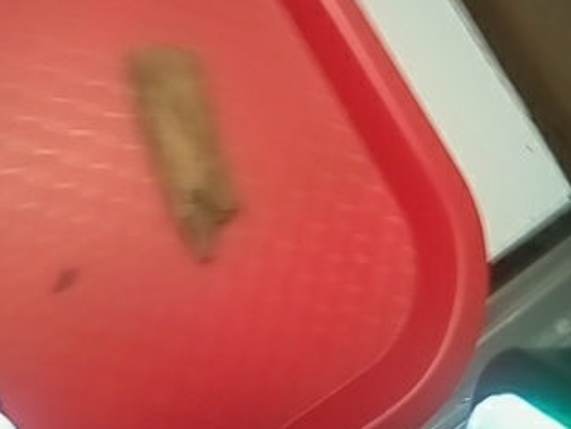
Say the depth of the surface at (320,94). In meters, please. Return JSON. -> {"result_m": 0.212}
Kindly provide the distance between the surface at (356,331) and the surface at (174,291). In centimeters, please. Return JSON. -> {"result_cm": 6.3}
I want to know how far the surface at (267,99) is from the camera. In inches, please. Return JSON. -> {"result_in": 8.1}
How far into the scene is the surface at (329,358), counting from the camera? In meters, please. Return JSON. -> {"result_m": 0.203}
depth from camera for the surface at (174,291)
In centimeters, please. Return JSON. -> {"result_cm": 19.1}
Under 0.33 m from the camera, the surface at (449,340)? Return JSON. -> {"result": true}
